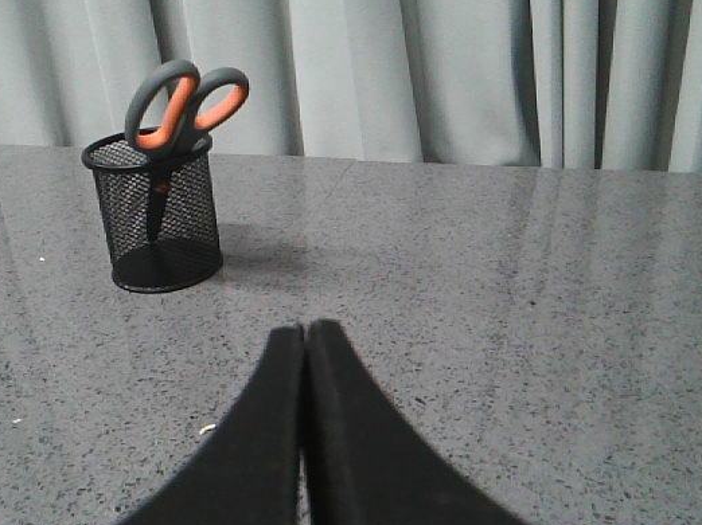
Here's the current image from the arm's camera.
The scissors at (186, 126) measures 0.071 m across.
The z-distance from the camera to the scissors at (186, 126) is 0.416 m.
